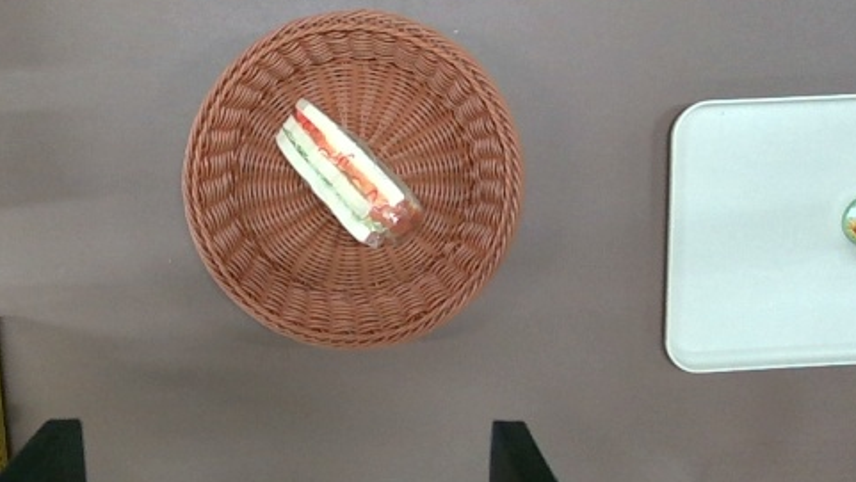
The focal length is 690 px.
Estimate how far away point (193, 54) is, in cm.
60.7
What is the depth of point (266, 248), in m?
0.616
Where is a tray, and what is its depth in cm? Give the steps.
Position in the image: (767, 239)
Edges: (786, 98), (786, 367)
Size in pixels = 367 - 98 = 269 px
True size: about 25.5 cm
Depth = focal length * true size / size in pixels = 690 * 25.5 / 269 = 65.4 cm
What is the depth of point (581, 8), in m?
0.605
